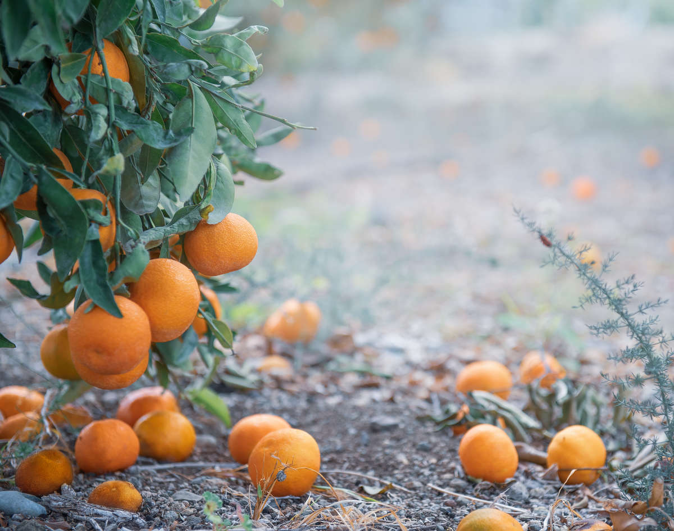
Could you estimate how far the surface at (99,344) is from the camera? 67 cm.
Tell me how far into the scene the green leaf at (194,144) sits, measured from the camera. 73 cm.
Which object, the surface at (146,189) or the surface at (54,27), has more distance to the camera? The surface at (146,189).
If I'm looking through this camera, how far away is the ripe orange fruit at (109,337)? 66 cm.
From where this photo was taken, how far away is the surface at (102,227)? 68 cm.
